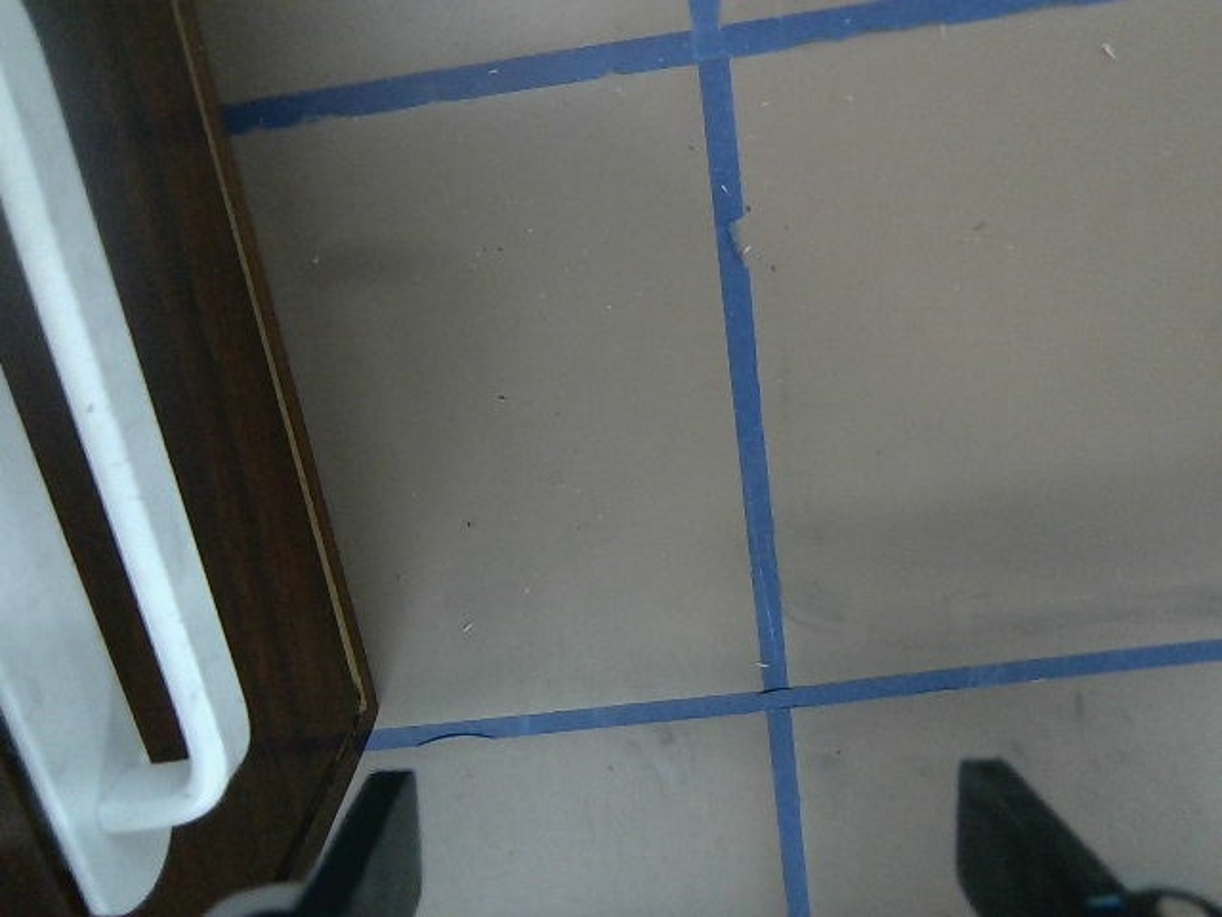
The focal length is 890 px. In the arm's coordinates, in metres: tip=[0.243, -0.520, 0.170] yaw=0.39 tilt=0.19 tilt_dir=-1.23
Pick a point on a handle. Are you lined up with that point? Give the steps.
Handle: at (48, 211)
Spot straight below the gripper: (654, 480)
Error right in the image: about -0.098 m
Error up in the image: about 0.102 m
Image right, in the arm's axes = (cos(yaw), sin(yaw)) = (cos(0.39), sin(0.39)) = (0.925, 0.380)
Image up, in the arm's axes = (-sin(yaw), cos(yaw)) = (-0.380, 0.925)
Move = error right * image right + error up * image up = -0.098 * (0.925, 0.380) + 0.102 * (-0.380, 0.925) = (-0.129, 0.057) m
New position = tip + move = (0.243, -0.520) + (-0.129, 0.057) = (0.114, -0.463) m
Distance to move = sqrt((-0.129)^2 + 0.057^2) = 0.141 m
Lined up (within 0.02 m)? 0.141 >= 0.02, so no
